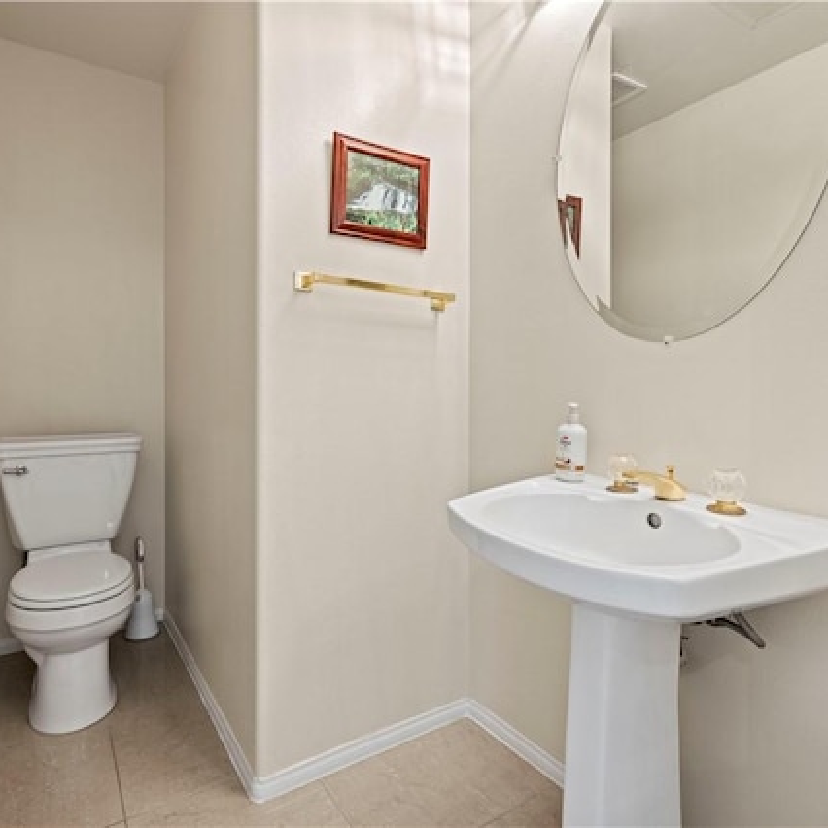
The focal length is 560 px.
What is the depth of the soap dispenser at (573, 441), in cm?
132.2
